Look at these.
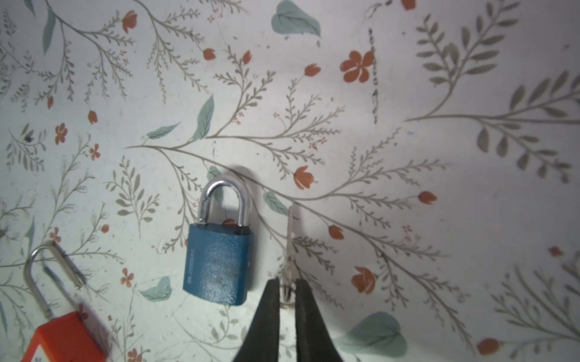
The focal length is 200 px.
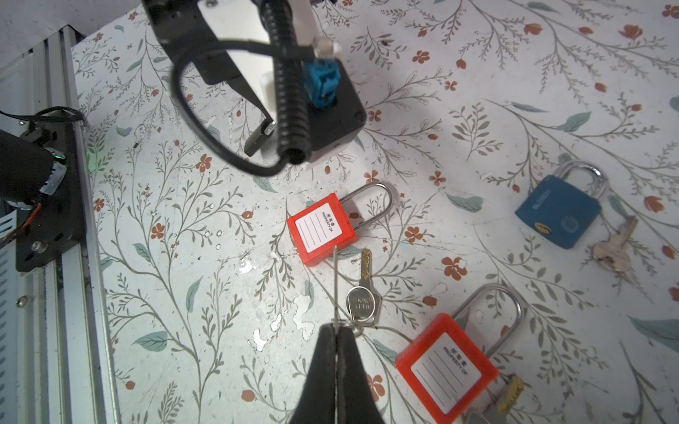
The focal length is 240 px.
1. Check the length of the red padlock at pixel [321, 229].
3.5in.
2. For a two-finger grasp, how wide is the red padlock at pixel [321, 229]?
That'd be about 1.6in.
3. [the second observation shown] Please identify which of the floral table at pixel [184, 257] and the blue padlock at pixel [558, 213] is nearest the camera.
That's the blue padlock.
